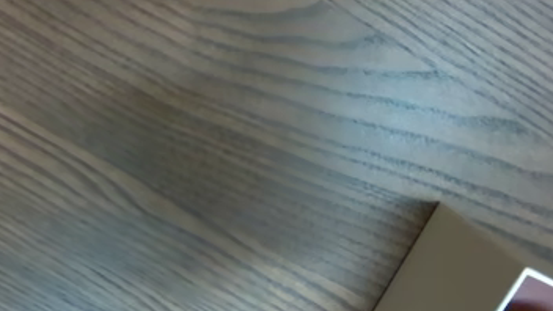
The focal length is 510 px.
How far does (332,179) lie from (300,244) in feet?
0.123

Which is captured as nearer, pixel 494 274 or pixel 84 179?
pixel 494 274

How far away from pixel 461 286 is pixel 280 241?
9.3cm

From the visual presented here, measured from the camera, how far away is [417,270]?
251 mm

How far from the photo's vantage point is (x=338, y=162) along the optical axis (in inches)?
10.15

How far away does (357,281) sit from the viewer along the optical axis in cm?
26.7

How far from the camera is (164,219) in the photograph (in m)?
0.260

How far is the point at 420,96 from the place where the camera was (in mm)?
254

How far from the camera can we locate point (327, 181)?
25.9 centimetres

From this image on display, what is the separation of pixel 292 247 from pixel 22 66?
161mm

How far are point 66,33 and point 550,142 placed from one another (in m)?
0.245

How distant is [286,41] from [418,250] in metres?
0.123

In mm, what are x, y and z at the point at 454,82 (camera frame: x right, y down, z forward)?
(87, -35, 254)

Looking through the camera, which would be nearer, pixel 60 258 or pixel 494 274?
pixel 494 274

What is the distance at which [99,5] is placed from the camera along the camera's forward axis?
245 millimetres

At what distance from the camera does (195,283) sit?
26.5cm

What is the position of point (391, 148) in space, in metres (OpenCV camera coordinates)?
(0.058, -0.003, 0.258)

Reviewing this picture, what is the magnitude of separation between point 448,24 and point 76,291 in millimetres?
233

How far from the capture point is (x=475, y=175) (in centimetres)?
26.0

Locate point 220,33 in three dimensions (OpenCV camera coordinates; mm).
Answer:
(-27, -58, 248)
